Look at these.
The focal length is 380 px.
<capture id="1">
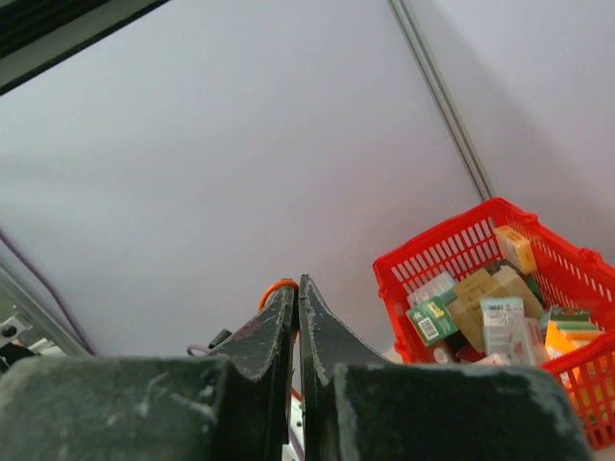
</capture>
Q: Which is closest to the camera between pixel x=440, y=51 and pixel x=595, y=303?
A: Pixel x=595, y=303
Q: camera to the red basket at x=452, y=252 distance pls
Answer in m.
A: 0.855 meters
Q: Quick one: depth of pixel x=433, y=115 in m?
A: 0.943 meters
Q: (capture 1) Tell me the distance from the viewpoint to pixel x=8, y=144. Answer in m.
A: 0.709 meters
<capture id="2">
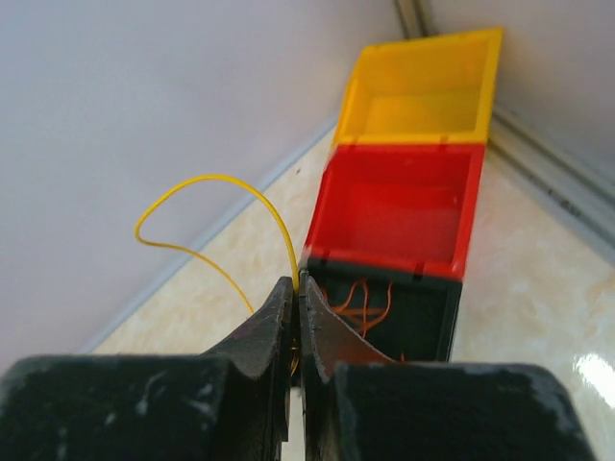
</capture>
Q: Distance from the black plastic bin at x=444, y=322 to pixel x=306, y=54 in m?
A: 0.321 meters
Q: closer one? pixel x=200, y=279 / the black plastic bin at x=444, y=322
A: The black plastic bin at x=444, y=322
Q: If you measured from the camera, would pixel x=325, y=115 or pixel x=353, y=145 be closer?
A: Pixel x=353, y=145
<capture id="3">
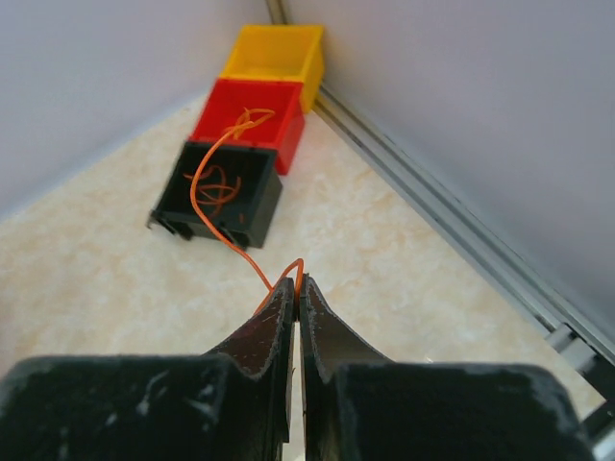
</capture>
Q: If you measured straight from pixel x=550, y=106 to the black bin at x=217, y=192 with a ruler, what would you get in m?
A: 0.421 meters
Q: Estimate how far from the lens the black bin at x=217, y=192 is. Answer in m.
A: 0.560 meters
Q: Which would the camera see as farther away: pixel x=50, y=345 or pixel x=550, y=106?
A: Pixel x=50, y=345
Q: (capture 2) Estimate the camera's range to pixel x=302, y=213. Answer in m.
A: 0.483 meters
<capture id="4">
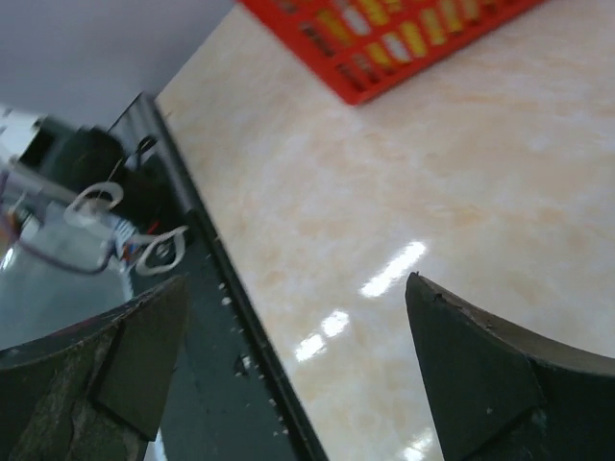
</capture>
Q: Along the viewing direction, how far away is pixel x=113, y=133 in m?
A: 0.680 meters
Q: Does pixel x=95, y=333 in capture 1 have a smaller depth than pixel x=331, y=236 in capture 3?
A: No
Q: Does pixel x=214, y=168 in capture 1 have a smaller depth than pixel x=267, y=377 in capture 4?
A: No
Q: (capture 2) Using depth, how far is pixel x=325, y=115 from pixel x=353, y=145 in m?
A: 0.142 meters
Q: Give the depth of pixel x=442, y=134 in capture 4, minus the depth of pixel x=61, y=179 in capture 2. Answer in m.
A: -0.094 meters
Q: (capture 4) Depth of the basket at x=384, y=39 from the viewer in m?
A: 0.289 meters
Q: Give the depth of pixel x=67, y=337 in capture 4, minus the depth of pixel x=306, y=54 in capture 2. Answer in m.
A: -0.339 meters
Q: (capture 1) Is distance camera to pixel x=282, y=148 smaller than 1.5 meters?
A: Yes
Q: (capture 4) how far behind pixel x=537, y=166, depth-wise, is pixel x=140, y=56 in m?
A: 0.391 meters
